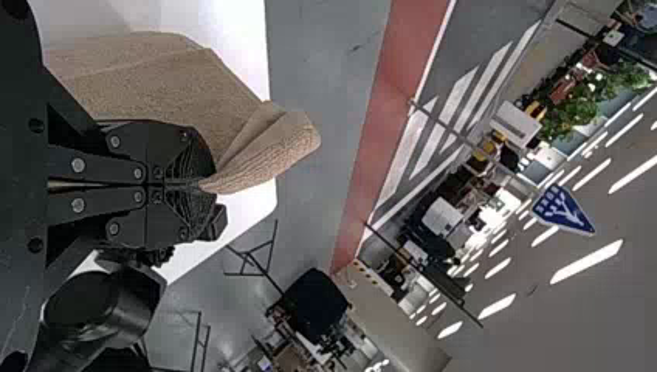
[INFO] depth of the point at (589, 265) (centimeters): 429
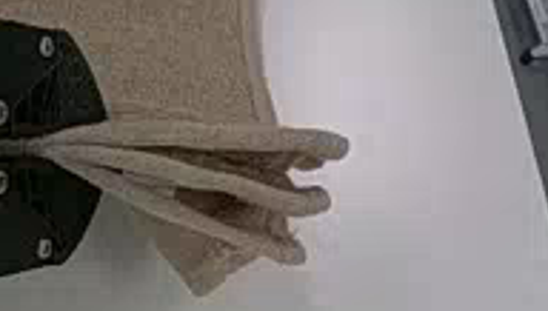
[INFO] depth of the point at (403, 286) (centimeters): 30
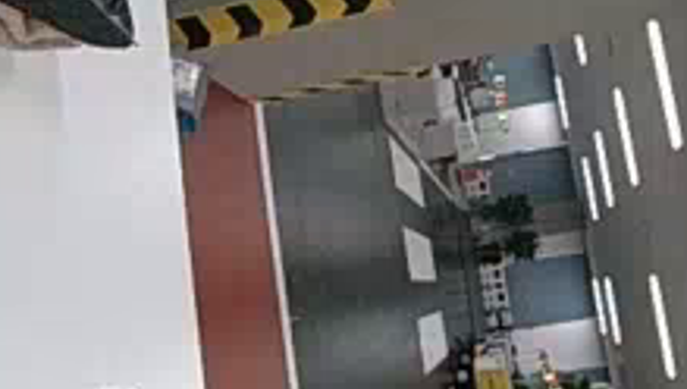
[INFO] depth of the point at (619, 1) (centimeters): 251
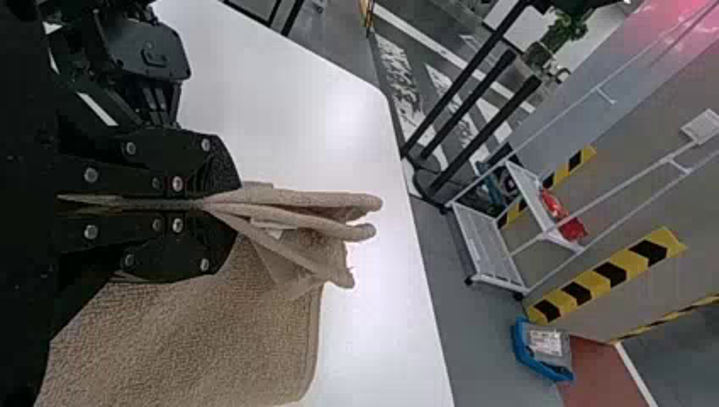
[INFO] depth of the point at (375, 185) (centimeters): 54
